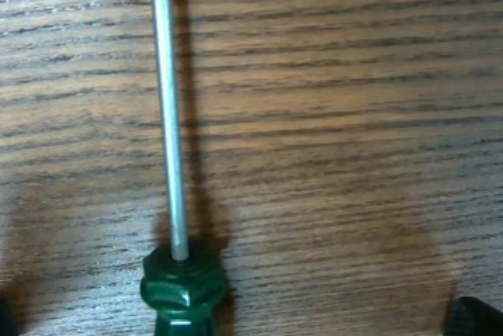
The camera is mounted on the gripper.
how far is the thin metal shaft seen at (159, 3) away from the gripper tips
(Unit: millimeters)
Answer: 63 millimeters.
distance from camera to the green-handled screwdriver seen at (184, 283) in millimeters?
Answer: 79 millimeters.
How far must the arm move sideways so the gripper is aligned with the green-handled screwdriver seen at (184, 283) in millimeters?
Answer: 8 millimeters left.
